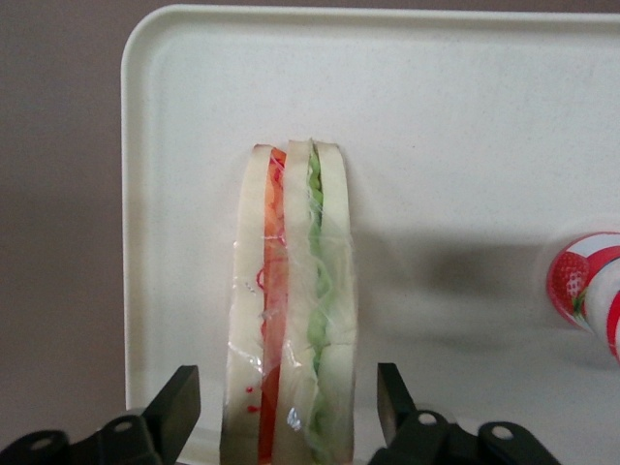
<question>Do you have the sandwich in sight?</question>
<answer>yes</answer>
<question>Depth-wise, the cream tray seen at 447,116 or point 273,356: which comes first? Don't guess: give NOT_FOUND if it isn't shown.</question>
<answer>Going with point 273,356.</answer>
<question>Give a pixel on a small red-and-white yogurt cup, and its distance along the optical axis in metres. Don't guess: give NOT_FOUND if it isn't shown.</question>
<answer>585,291, 0.154 m</answer>
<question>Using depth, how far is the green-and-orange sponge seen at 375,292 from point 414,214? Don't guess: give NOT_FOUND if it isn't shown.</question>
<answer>NOT_FOUND</answer>
